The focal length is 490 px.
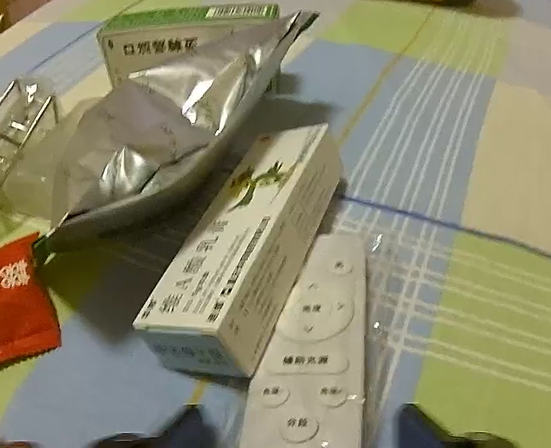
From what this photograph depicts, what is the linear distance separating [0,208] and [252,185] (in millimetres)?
146

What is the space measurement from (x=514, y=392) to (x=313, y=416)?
0.083m

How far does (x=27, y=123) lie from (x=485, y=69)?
0.322 m

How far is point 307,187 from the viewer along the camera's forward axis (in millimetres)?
206

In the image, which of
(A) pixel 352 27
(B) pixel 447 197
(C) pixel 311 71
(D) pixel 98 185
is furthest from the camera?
(A) pixel 352 27

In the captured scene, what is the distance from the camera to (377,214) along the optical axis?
0.777 feet

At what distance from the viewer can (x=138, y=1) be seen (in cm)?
47.9

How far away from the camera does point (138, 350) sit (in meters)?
0.187

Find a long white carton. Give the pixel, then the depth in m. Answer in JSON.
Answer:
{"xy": [243, 262], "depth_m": 0.172}

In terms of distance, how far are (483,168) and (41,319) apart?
0.241m

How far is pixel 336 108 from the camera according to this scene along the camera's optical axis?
12.02 inches

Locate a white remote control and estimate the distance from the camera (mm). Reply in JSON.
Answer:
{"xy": [310, 378], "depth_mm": 156}

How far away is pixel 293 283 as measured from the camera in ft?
0.624

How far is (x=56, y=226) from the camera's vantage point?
6.29 inches

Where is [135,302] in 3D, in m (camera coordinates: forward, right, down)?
(0.204, -0.061, 0.033)

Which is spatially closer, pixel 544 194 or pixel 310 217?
pixel 310 217

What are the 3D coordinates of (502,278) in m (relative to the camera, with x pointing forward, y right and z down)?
(0.205, 0.103, 0.023)

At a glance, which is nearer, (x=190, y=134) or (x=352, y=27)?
(x=190, y=134)

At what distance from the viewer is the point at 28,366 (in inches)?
7.16
